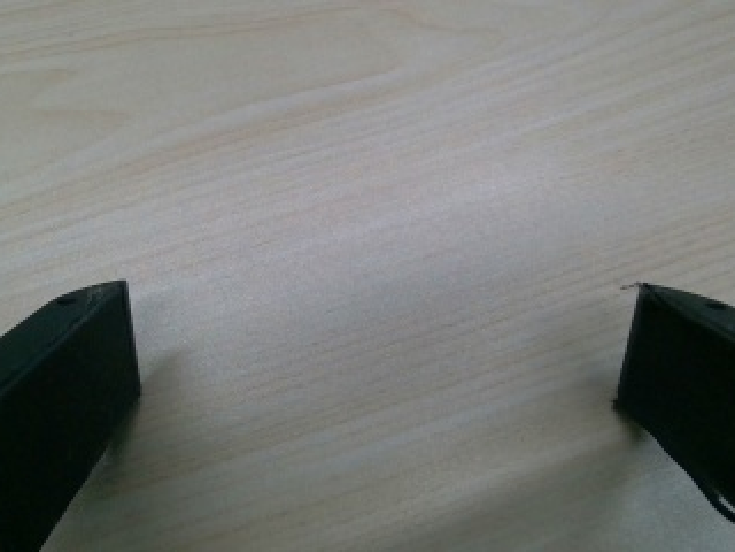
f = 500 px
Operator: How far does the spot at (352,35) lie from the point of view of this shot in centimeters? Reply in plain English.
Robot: The camera is 14.7 cm from the spot at (352,35).
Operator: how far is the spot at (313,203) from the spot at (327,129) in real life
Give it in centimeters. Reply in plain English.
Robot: It comes to 2.3 cm.
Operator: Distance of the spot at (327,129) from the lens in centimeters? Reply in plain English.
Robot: I'd say 13.0 cm.
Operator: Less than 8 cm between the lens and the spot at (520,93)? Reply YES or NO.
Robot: NO
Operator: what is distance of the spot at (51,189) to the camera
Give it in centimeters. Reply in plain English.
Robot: Estimated at 11.8 cm.
